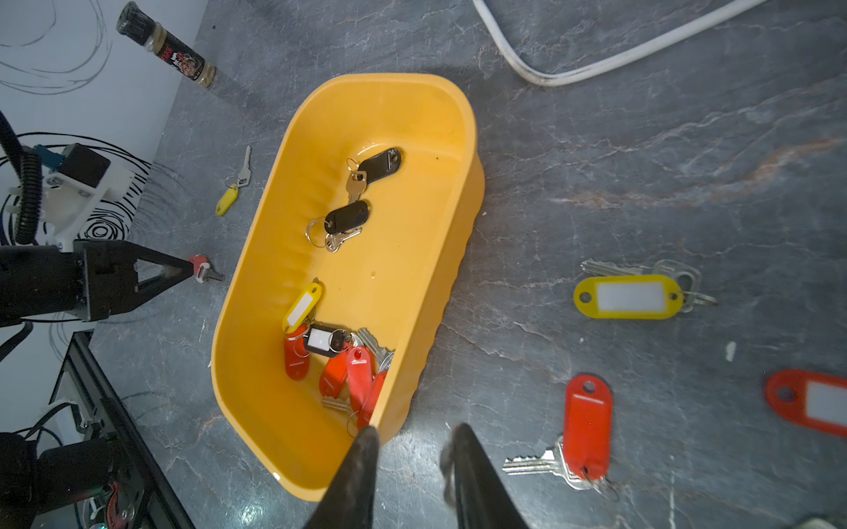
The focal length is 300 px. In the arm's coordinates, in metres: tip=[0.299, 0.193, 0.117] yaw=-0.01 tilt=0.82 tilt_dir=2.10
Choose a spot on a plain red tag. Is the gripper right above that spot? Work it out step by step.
Plain red tag: pixel (586, 395)
Spot straight below the gripper: (499, 384)
Error right in the image ~ 0.048 m
Error up in the image ~ -0.001 m
Image right, in the arm's axes = (cos(yaw), sin(yaw)) = (cos(-0.01), sin(-0.01)) = (1.000, -0.010)
Image up, in the arm's axes = (-sin(yaw), cos(yaw)) = (0.010, 1.000)
Move = error right * image right + error up * image up = 0.048 * (1.000, -0.010) + (-0.001) * (0.010, 1.000) = (0.048, -0.001) m
Target = tip + move = (0.299, 0.193) + (0.048, -0.001) = (0.347, 0.192) m
Length of the move = sqrt(0.048**2 + (-0.001)**2) = 0.048 m
Lined up (within 0.02 m)? 0.048 >= 0.02, so no
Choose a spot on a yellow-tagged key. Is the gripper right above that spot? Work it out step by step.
Yellow-tagged key: pixel (627, 296)
Spot straight below the gripper: (499, 384)
Error right in the image ~ 0.073 m
Error up in the image ~ 0.049 m
Image right, in the arm's axes = (cos(yaw), sin(yaw)) = (cos(-0.01), sin(-0.01)) = (1.000, -0.010)
Image up, in the arm's axes = (-sin(yaw), cos(yaw)) = (0.010, 1.000)
Move = error right * image right + error up * image up = 0.073 * (1.000, -0.010) + 0.049 * (0.010, 1.000) = (0.073, 0.048) m
Target = tip + move = (0.299, 0.193) + (0.073, 0.048) = (0.372, 0.241) m
Length of the move = sqrt(0.073**2 + 0.048**2) = 0.087 m
Lined up (within 0.02 m)? 0.087 >= 0.02, so no
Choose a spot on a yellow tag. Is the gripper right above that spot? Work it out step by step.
Yellow tag: pixel (230, 195)
Spot straight below the gripper: (499, 384)
Error right in the image ~ -0.328 m
Error up in the image ~ 0.187 m
Image right, in the arm's axes = (cos(yaw), sin(yaw)) = (cos(-0.01), sin(-0.01)) = (1.000, -0.010)
Image up, in the arm's axes = (-sin(yaw), cos(yaw)) = (0.010, 1.000)
Move = error right * image right + error up * image up = -0.328 * (1.000, -0.010) + 0.187 * (0.010, 1.000) = (-0.326, 0.190) m
Target = tip + move = (0.299, 0.193) + (-0.326, 0.190) = (-0.027, 0.383) m
Length of the move = sqrt((-0.326)**2 + 0.190**2) = 0.377 m
Lined up (within 0.02 m)? 0.377 >= 0.02, so no
